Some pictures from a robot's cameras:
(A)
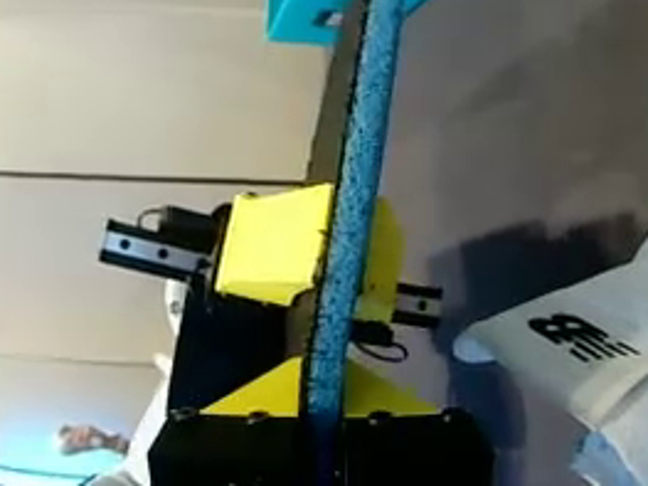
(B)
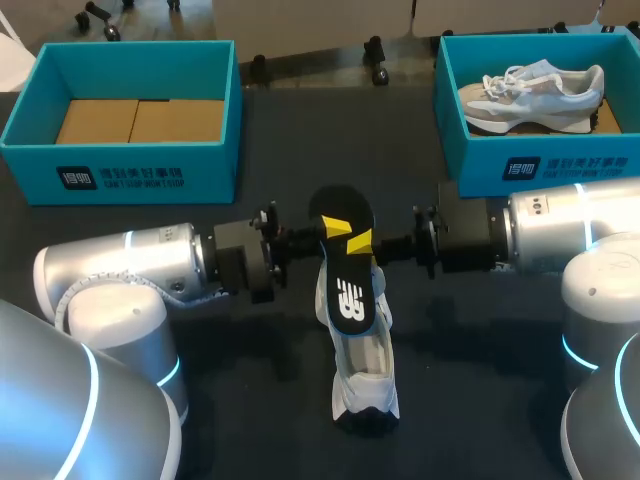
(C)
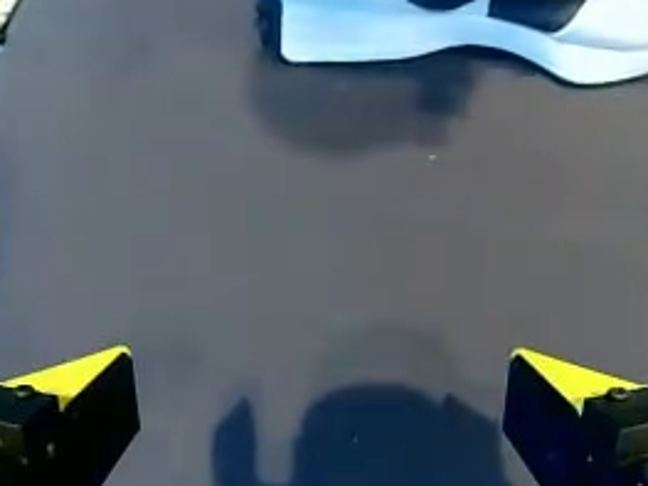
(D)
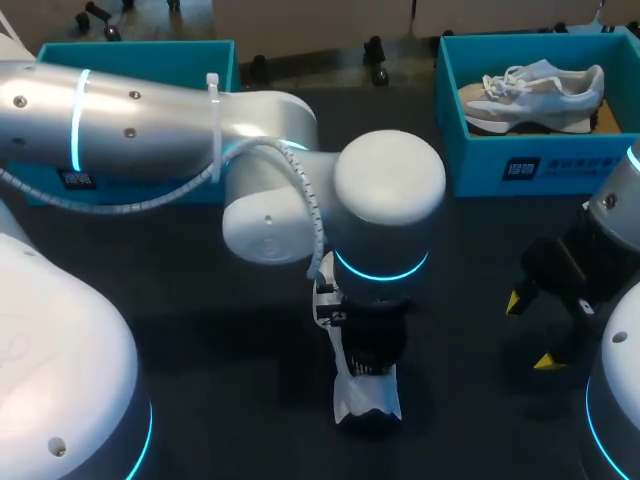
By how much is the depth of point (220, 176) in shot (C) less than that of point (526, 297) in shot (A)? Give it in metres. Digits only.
0.11

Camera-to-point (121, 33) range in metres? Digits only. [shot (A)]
1.56

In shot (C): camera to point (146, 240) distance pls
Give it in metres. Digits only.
0.26

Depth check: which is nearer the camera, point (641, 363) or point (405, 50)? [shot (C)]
point (641, 363)

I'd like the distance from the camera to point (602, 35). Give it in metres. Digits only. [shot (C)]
0.21

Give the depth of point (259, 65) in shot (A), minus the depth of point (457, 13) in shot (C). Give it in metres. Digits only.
1.47

